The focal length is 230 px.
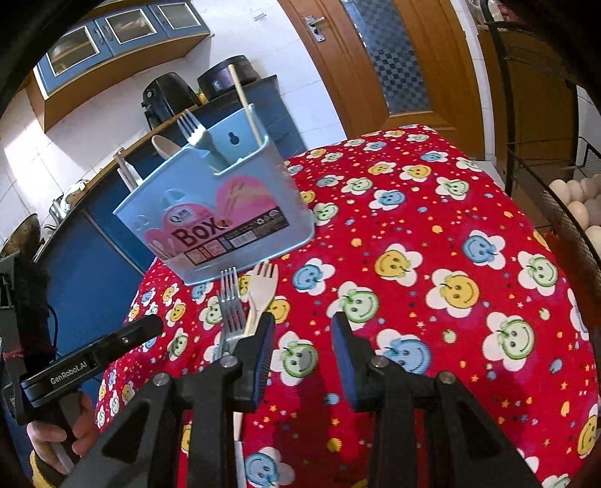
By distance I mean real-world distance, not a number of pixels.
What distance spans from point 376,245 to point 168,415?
188mm

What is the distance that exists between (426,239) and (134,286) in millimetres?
742

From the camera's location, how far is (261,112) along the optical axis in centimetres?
103.6

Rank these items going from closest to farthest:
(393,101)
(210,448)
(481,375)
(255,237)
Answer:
(210,448), (481,375), (255,237), (393,101)

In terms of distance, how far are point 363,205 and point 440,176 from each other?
99mm

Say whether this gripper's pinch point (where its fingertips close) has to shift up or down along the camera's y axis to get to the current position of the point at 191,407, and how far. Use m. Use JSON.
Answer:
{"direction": "down", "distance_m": 0.018}

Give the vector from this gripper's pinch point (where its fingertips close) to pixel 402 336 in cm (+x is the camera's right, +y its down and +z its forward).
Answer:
(6.4, 1.2, 0.3)

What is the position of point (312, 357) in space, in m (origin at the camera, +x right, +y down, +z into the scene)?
(0.008, 0.067, 0.150)

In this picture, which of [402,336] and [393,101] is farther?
[393,101]

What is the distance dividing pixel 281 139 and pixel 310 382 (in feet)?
4.347

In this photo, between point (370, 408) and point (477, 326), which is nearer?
point (370, 408)

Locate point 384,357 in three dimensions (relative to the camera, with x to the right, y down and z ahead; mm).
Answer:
(33, 38, 80)

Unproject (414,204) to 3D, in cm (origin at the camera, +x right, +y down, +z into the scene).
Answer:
(11.2, -5.6, 20.3)

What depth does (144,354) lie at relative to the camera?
0.232m

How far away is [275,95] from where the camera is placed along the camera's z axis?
3.685ft

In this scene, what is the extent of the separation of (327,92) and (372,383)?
4.779 ft

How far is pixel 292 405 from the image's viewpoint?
13.0cm

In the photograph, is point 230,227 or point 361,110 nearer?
point 230,227

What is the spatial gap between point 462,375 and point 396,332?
0.053m

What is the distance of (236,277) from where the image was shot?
0.774 feet

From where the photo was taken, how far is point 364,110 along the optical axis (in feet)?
3.551

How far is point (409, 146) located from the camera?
284 millimetres

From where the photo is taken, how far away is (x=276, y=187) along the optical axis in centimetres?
19.5

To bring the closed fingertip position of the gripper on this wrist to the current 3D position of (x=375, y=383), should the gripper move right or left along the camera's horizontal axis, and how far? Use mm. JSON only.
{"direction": "right", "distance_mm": 25}

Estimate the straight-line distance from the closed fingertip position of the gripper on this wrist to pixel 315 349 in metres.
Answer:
0.037

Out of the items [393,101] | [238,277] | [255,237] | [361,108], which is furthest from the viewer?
[361,108]

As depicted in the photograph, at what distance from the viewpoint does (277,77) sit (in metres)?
1.077
